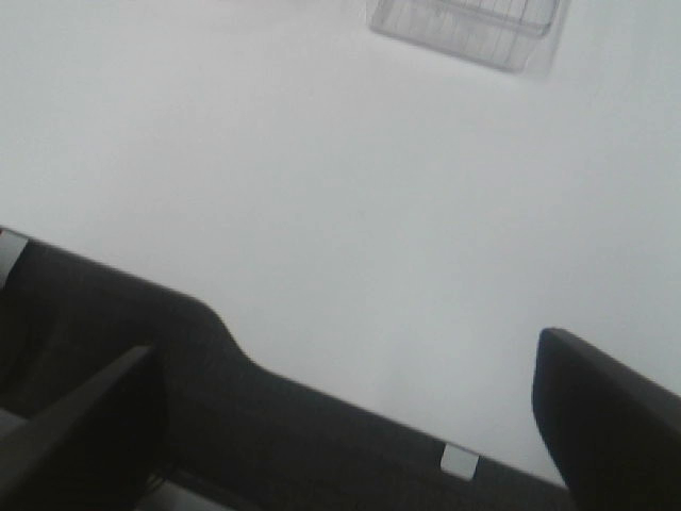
The camera sees the white table at x=320, y=192 at a depth of 14.3 inches.
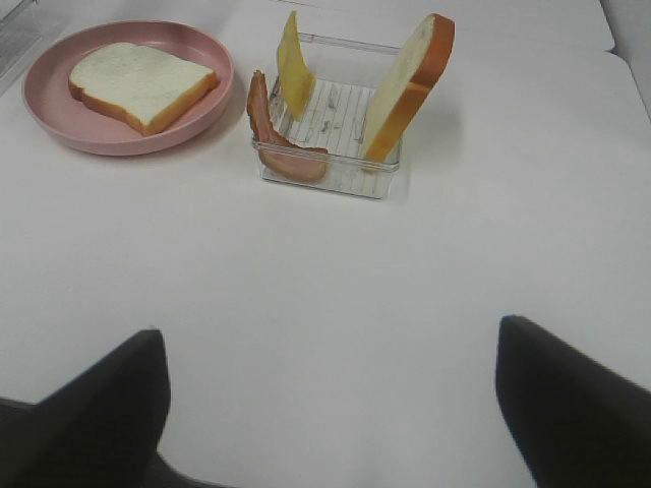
The camera sees the upright bread slice at x=412, y=85 at a depth of 16.6 inches.
